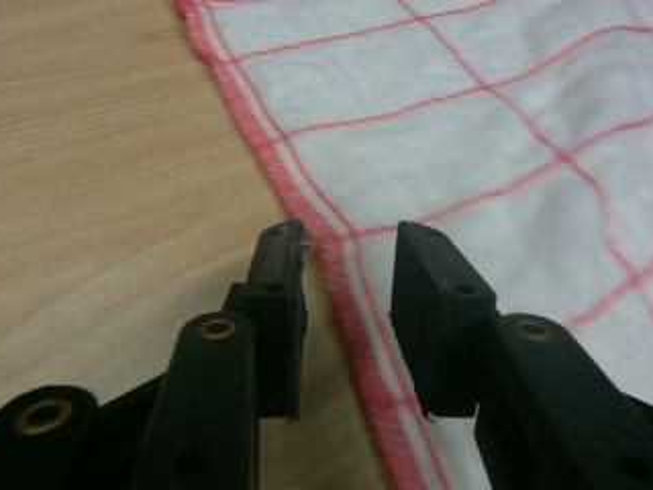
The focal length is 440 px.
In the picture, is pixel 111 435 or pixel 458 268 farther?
pixel 458 268

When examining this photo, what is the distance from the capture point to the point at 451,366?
0.077m

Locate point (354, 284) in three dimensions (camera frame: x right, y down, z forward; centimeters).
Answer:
(0.8, 1.2, 12.9)

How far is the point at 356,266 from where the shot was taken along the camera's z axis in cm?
13.3

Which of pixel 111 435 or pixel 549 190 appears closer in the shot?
pixel 111 435

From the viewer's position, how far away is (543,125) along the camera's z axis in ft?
0.563

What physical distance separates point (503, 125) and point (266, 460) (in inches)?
5.57

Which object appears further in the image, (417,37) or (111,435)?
(417,37)

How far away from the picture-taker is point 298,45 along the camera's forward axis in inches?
7.16

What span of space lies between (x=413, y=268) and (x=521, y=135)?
0.351ft

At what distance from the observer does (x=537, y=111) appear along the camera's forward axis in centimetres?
17.5

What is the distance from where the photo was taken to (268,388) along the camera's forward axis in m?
0.078

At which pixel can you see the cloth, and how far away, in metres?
(509, 131), 0.168 metres

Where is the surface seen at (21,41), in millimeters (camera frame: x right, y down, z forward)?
(-120, -80, 168)

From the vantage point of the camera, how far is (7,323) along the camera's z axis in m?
0.114

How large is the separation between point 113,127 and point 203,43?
0.178 feet

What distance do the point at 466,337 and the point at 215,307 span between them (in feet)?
0.235

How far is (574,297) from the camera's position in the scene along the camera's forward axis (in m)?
0.135
